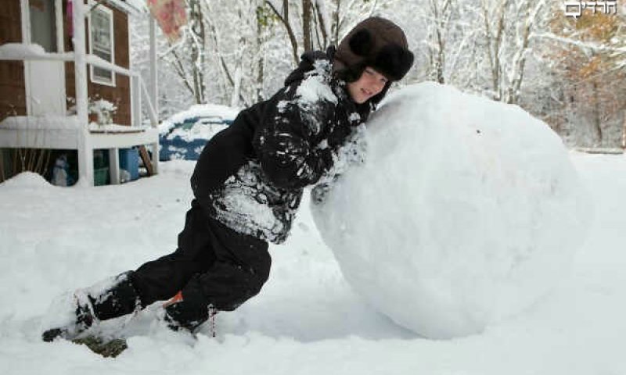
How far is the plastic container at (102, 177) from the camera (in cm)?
728.5
